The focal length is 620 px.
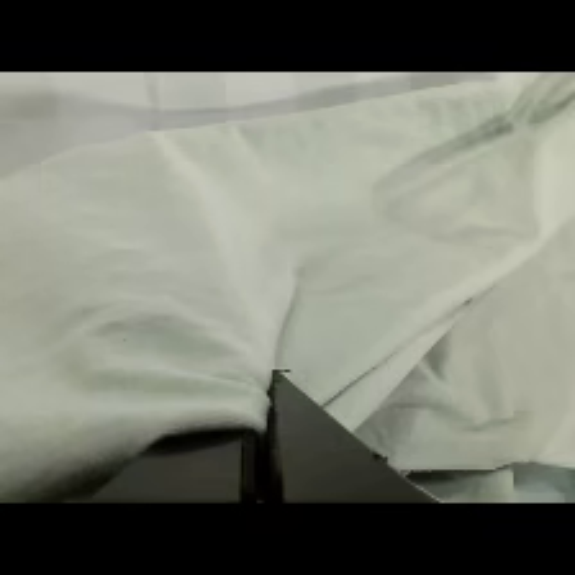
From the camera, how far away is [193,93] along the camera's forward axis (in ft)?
0.91

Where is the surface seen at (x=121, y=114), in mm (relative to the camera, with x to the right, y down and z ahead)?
(-61, -77, 259)

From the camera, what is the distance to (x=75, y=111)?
0.25 meters

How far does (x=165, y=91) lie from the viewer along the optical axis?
26.9 cm

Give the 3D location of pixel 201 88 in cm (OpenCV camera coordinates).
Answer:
(-3.0, -9.4, 27.8)

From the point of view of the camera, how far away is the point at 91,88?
0.827 ft

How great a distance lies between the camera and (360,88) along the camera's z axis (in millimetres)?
325

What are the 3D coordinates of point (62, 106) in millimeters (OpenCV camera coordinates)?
(-82, -76, 246)

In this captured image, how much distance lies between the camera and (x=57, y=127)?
0.24 meters

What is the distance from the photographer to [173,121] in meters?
0.27

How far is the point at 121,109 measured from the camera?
0.26 m

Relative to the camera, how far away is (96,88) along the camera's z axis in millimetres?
253
